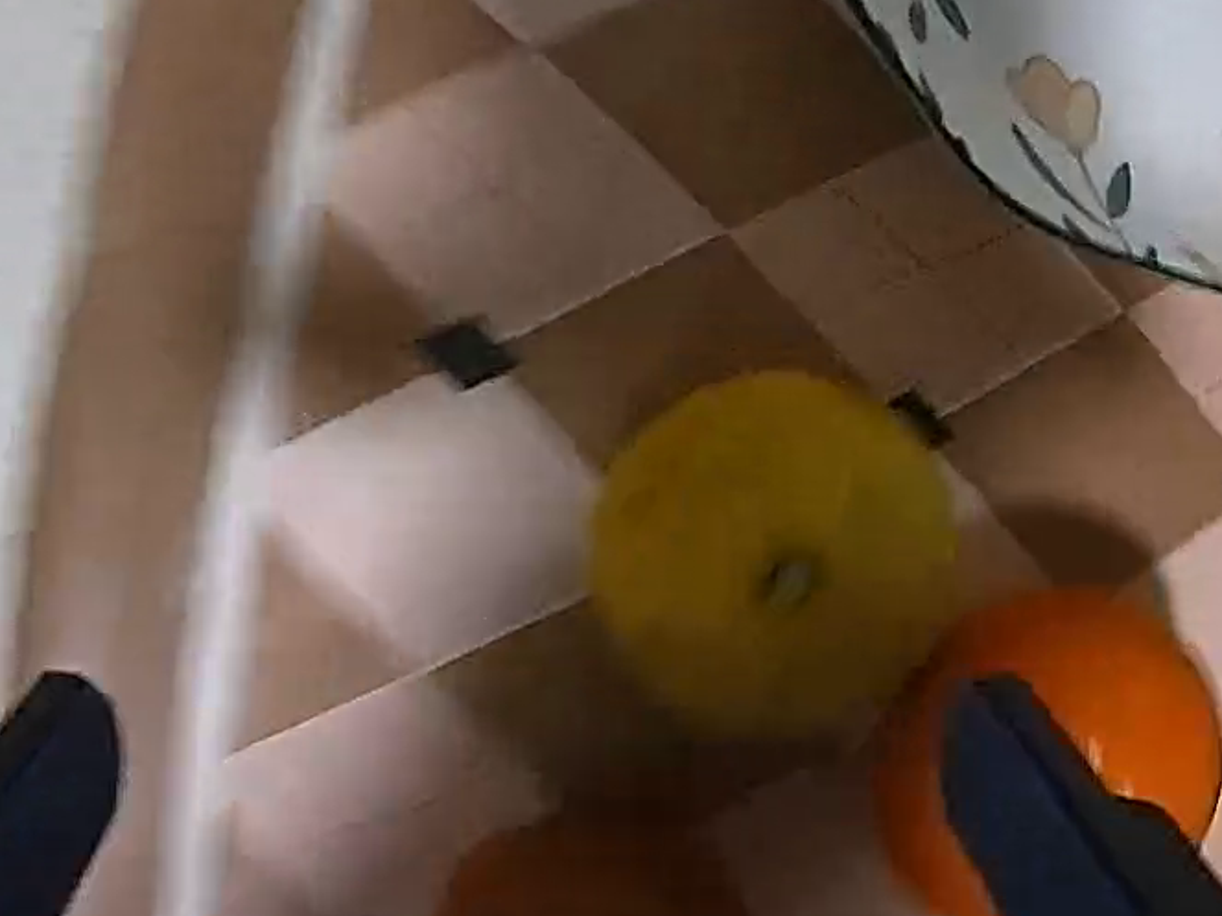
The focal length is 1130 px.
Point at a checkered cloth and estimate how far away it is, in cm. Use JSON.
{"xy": [623, 159], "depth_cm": 20.7}
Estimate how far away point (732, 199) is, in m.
0.206
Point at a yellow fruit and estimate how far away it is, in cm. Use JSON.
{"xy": [767, 533], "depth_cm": 14.8}
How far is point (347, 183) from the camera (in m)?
0.210
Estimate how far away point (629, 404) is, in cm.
20.4
